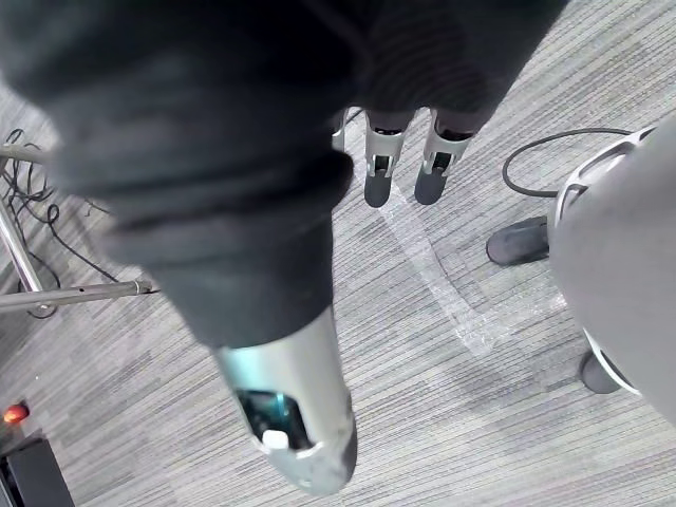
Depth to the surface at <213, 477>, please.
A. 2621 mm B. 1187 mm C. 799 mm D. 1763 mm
C.
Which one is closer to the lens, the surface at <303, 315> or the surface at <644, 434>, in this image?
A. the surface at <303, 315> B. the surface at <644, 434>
A.
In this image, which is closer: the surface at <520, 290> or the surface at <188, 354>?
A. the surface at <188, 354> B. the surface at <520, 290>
B.
